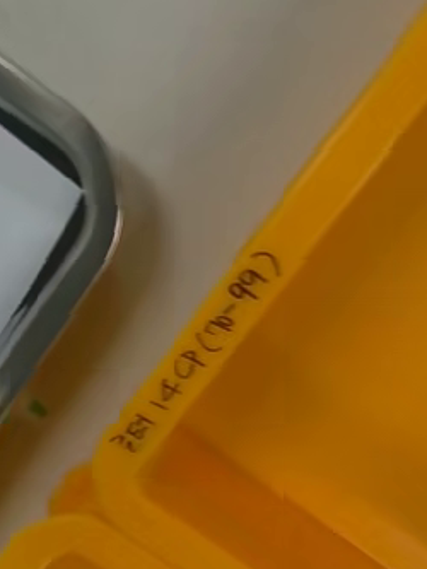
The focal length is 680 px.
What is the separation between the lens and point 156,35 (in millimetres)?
258

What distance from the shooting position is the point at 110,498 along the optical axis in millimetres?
215

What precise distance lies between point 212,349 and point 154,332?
0.074 meters

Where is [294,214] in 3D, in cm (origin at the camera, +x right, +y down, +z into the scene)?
(2.4, -2.0, 19.9)

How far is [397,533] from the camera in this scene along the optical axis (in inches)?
10.99

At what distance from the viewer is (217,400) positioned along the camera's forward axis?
275mm

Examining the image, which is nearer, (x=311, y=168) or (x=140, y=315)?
(x=311, y=168)

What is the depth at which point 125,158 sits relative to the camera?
266mm

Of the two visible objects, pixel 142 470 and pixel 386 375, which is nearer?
pixel 142 470

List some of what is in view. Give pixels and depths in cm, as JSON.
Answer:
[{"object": "tray", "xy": [67, 190], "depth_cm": 26.0}]

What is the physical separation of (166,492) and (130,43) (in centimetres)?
16.3

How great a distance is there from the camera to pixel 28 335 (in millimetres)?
247

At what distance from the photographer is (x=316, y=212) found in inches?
7.80

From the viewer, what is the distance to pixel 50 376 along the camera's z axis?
0.280 meters

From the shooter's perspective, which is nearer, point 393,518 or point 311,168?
point 311,168

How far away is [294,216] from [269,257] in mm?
14

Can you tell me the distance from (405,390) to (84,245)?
139 millimetres

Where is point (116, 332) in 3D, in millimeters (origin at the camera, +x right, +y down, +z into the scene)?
(-39, 20, 276)
